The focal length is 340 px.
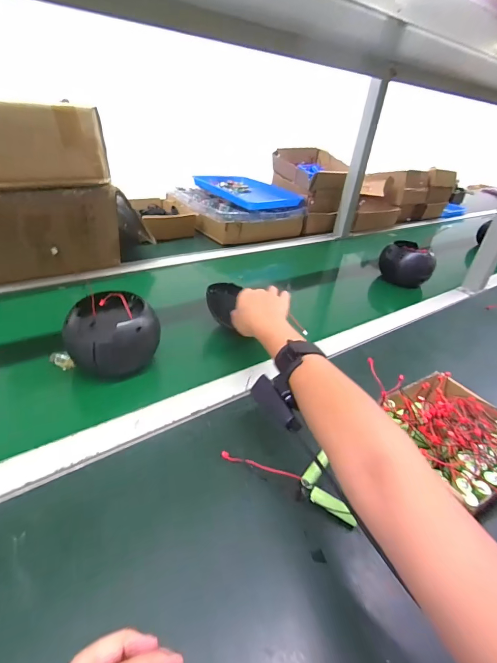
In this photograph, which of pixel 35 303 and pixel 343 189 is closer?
pixel 35 303

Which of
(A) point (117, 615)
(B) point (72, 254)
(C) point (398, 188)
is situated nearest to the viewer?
(A) point (117, 615)

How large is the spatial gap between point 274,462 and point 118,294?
310mm

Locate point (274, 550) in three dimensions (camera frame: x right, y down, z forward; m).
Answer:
(0.024, 0.203, 0.331)

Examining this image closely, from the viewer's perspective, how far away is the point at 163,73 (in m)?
1.429

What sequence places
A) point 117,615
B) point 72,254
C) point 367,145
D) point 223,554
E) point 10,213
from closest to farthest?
point 117,615, point 223,554, point 10,213, point 72,254, point 367,145

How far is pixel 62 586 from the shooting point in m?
0.288

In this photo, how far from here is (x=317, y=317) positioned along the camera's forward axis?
1320 mm

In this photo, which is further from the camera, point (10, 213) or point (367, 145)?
point (367, 145)

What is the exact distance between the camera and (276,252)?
3.723 ft

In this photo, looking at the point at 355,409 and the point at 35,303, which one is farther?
the point at 35,303

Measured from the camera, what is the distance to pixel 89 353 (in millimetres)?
444

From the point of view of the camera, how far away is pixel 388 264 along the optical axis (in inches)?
34.72

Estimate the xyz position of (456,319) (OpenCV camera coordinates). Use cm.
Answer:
(46.9, -3.1, 79.2)

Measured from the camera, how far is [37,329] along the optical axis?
74.1 centimetres

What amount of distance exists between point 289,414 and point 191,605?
0.610 ft

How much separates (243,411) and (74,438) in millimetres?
201

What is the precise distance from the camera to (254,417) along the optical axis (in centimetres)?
44.0

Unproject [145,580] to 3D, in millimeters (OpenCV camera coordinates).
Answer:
(-88, 212, 300)

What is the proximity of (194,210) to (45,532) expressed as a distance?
0.866 meters

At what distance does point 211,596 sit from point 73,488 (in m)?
0.170

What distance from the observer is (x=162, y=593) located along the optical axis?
0.967ft

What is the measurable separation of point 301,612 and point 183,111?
5.869 ft
